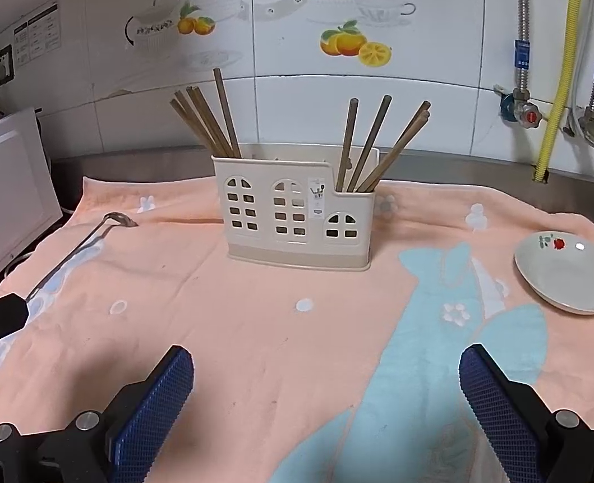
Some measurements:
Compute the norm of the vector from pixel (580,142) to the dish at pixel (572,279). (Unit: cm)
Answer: 23.4
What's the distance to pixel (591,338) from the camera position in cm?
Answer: 27.8
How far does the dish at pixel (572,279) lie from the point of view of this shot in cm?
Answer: 36.6
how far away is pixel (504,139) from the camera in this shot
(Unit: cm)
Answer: 44.1
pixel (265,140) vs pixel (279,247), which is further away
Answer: pixel (265,140)
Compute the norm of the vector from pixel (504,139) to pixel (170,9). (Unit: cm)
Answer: 55.9
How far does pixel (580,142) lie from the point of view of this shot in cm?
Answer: 40.3
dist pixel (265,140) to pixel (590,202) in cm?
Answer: 55.6
